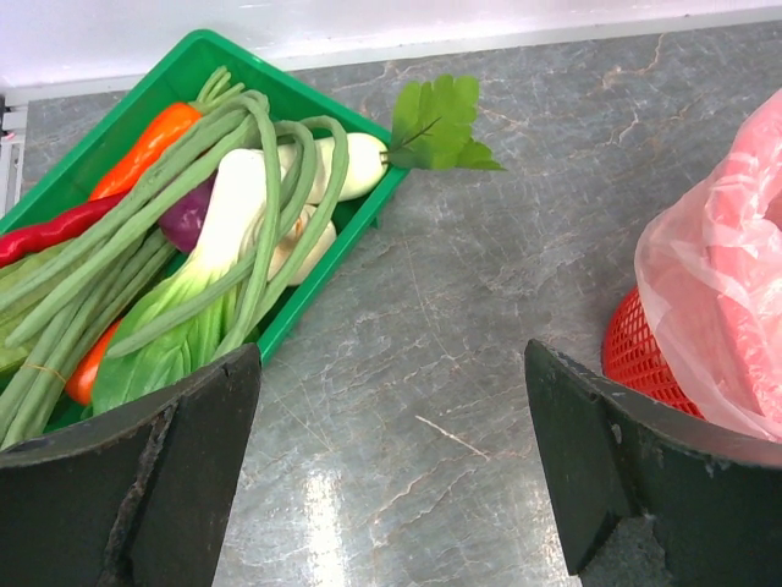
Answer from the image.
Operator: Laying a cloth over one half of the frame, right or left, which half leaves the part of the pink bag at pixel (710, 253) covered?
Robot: right
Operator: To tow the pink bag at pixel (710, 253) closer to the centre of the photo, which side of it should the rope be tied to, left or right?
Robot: left
